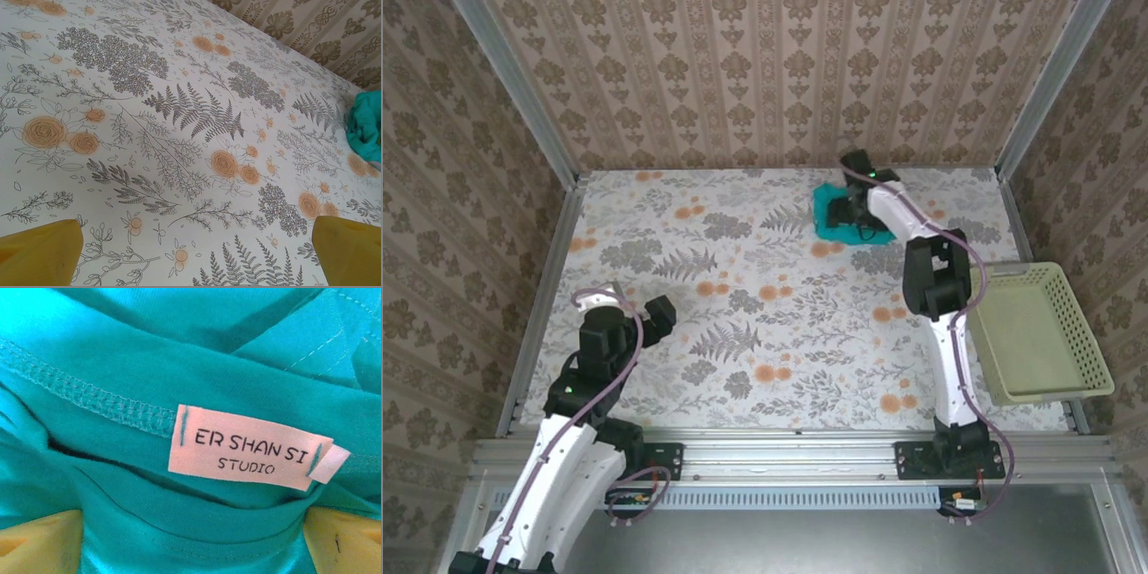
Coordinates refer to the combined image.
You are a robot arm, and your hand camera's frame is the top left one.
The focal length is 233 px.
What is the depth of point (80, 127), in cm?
26.2
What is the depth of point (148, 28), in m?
0.386
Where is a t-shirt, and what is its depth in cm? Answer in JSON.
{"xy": [367, 128], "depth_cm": 43.4}
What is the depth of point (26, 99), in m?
0.253
